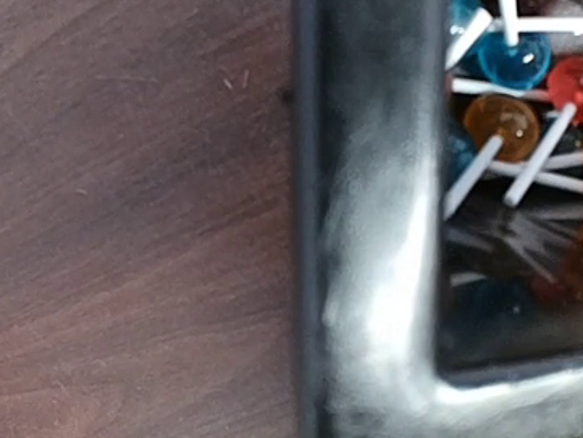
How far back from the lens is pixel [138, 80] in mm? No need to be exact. Approximately 184 mm.
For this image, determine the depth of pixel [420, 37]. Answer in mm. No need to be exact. Roughly 33 mm.
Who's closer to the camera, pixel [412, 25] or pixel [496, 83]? Pixel [412, 25] sits closer.
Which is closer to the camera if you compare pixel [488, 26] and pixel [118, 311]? Should be pixel [488, 26].
